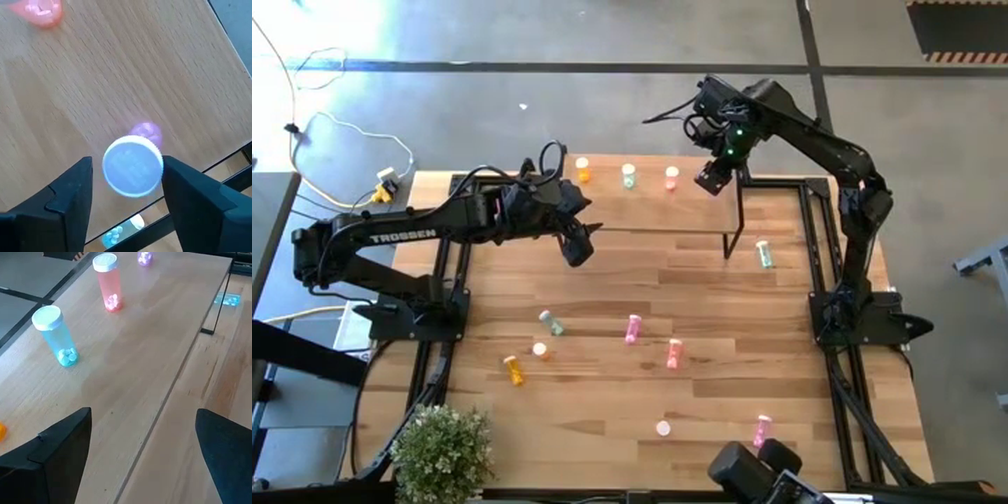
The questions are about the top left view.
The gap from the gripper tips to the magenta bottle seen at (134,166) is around 1.5 centimeters.
